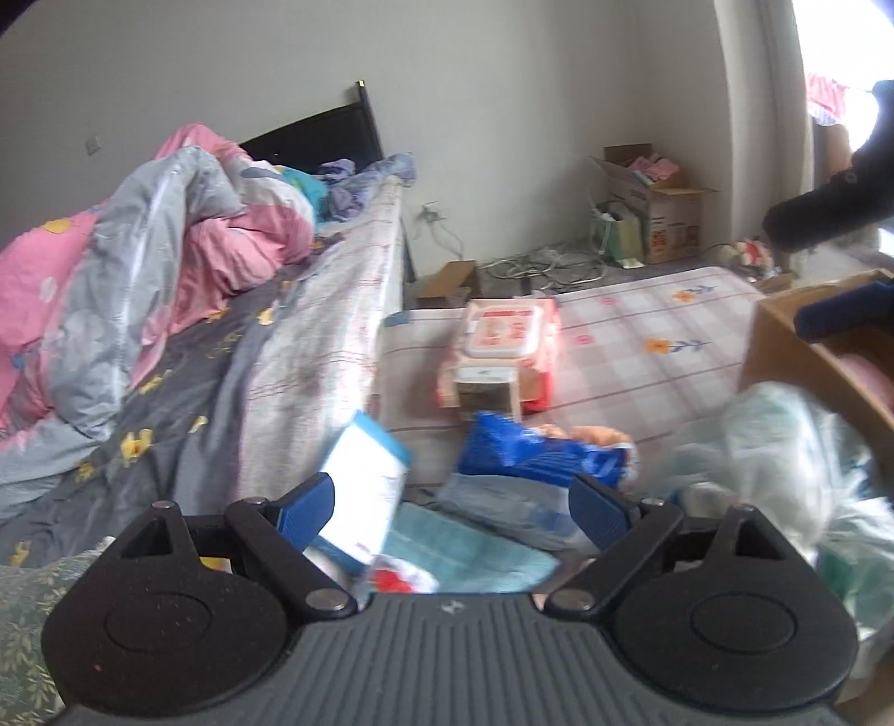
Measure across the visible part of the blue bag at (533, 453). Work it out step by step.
Real span ≈ 12.8 cm
Edge pixels: (464, 441), (628, 470)
Apparent span = √((628 - 464)² + (470 - 441)²) = 167 px
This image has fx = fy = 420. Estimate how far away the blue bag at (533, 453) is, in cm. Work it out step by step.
Distance = focal length × real span / apparent span = 420 × 12.8 / 167 = 32.2 cm
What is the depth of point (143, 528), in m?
0.07
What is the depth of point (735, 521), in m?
0.08
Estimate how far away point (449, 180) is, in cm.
175.0
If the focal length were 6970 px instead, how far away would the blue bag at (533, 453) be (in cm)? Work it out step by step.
Distance = focal length × real span / apparent span = 6970 × 12.8 / 167 = 534.2 cm
